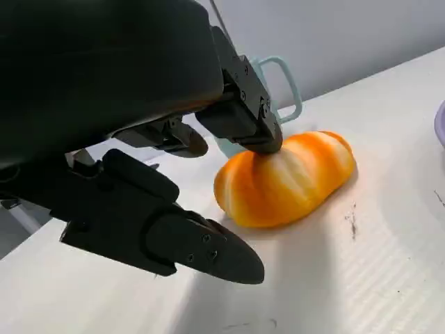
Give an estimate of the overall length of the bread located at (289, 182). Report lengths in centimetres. Approx. 10.0 centimetres.
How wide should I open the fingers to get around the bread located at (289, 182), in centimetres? Approx. 4.4 centimetres.
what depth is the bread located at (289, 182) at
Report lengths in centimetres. Approx. 16.9 centimetres.
